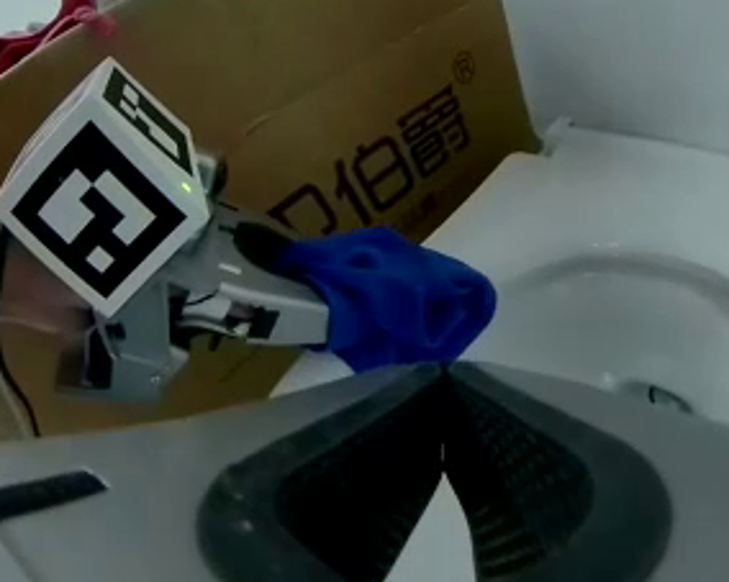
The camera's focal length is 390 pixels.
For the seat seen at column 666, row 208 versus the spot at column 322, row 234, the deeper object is the spot at column 322, row 234.
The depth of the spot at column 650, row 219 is 20.2 centimeters.
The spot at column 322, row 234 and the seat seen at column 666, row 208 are 28.4 centimeters apart.
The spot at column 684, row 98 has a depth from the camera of 17.1 centimeters.
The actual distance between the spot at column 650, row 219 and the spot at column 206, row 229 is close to 26.5 centimeters.
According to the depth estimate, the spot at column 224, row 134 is 27.7 centimeters from the camera.
